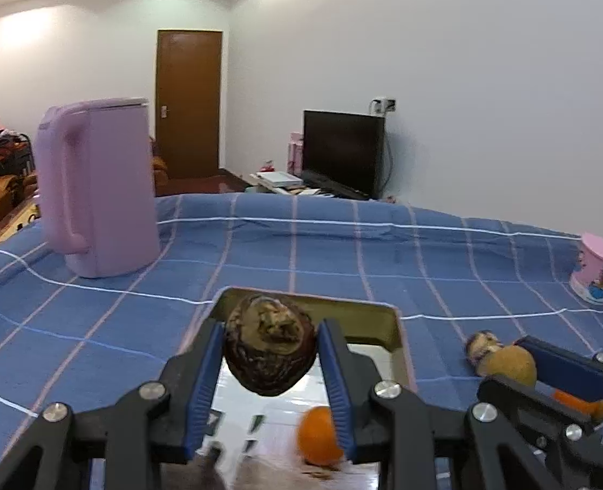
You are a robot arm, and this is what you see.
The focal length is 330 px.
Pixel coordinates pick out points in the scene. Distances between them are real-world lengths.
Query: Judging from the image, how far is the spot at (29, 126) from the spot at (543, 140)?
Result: 470.6 centimeters
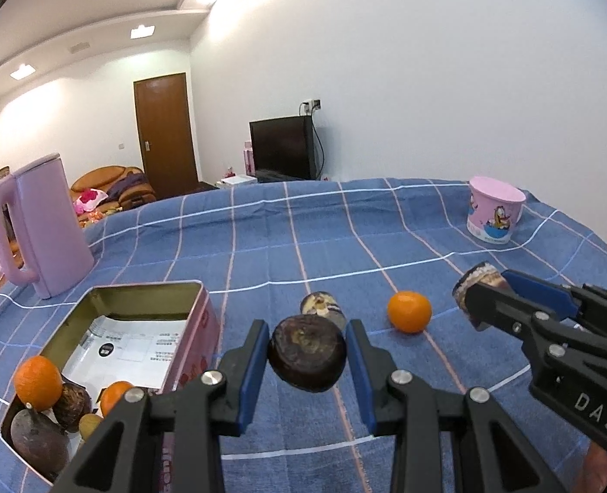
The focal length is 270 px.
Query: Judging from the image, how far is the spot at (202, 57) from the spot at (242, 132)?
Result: 174.0 centimeters
